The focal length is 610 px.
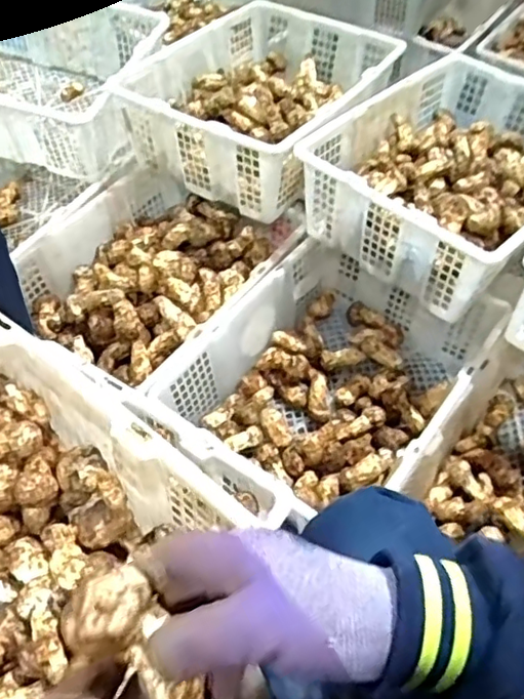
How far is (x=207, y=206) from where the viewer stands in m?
1.134

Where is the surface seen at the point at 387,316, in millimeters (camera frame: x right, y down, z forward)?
(229, -61, 1116)

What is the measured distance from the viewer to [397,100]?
3.417 ft

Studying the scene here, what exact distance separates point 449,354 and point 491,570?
2.752 feet

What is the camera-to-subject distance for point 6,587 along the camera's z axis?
504 millimetres

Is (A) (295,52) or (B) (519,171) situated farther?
(A) (295,52)

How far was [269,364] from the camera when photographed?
101.4 centimetres

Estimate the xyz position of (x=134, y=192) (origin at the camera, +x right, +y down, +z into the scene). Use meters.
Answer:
(-0.248, -0.307, 1.187)

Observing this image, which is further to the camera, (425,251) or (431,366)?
(431,366)

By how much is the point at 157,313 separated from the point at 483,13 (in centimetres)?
142.7

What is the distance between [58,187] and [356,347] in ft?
2.427

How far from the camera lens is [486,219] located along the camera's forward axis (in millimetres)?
892

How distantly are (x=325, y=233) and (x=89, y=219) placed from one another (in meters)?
0.417

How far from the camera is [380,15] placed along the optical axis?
1417 mm

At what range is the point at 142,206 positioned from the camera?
1.205 m

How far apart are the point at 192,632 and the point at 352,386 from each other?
77.3 centimetres

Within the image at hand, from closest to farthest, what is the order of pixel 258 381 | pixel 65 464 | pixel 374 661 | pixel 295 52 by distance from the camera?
1. pixel 374 661
2. pixel 65 464
3. pixel 258 381
4. pixel 295 52

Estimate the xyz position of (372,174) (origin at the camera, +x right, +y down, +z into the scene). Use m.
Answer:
(0.182, -0.287, 0.993)

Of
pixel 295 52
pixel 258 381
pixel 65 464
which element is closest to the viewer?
pixel 65 464

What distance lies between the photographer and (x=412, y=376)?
1057mm

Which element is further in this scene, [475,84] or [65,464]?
[475,84]

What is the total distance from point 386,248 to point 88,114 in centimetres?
53.2

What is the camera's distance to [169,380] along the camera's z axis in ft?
2.924
